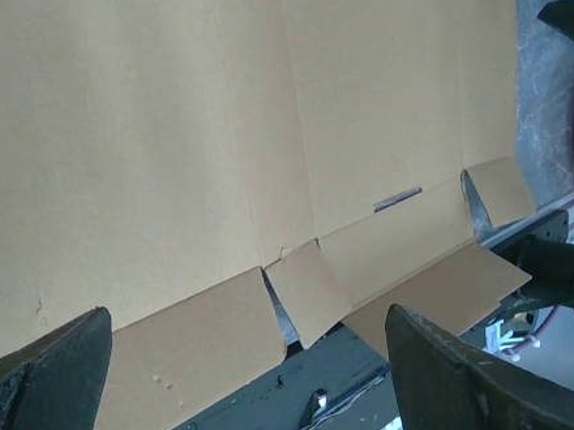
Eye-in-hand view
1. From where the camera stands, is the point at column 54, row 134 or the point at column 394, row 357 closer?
Should be the point at column 394, row 357.
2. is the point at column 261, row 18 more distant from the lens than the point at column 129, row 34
Yes.
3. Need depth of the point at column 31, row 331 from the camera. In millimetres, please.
It's about 242 millimeters away.
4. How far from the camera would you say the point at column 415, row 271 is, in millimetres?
Roughly 442 millimeters.
